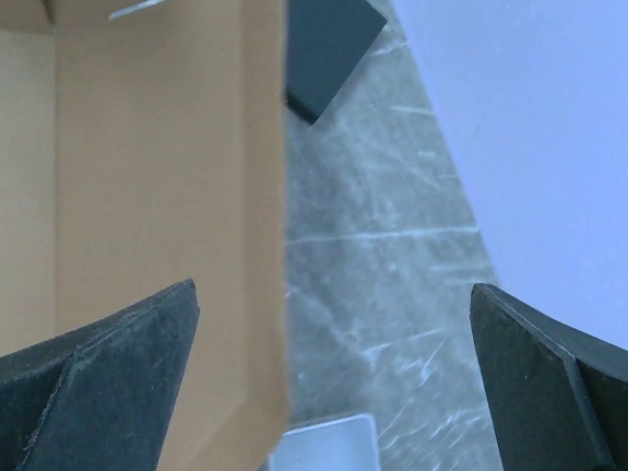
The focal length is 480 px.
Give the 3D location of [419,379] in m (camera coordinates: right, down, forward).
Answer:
(0.113, 0.154, 0.497)

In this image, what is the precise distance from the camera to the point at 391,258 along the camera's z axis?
0.509 meters

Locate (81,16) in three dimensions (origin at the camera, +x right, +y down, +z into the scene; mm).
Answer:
(-170, -161, 361)

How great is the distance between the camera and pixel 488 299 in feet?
0.418

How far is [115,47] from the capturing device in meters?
0.346

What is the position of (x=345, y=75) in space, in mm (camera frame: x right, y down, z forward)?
(34, -167, 496)

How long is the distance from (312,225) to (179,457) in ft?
0.825

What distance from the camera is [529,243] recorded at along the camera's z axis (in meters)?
0.509

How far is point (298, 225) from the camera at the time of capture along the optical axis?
0.475 m

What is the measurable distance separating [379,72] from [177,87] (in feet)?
0.980

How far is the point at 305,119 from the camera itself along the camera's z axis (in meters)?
0.492

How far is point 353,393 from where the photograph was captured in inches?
18.37

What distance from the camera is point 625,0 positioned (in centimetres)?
35.3

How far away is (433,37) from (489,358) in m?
0.500

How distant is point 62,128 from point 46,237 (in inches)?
3.44

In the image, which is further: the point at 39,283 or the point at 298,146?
the point at 298,146

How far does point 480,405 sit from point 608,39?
38.8 cm

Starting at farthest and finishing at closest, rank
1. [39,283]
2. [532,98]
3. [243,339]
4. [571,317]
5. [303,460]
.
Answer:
[571,317] → [532,98] → [303,460] → [39,283] → [243,339]

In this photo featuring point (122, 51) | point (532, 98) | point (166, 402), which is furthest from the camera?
point (532, 98)

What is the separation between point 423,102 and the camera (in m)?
0.562

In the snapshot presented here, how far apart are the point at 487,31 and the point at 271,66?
0.318 m

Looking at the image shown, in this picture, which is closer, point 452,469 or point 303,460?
point 303,460

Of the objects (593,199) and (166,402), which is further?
(593,199)
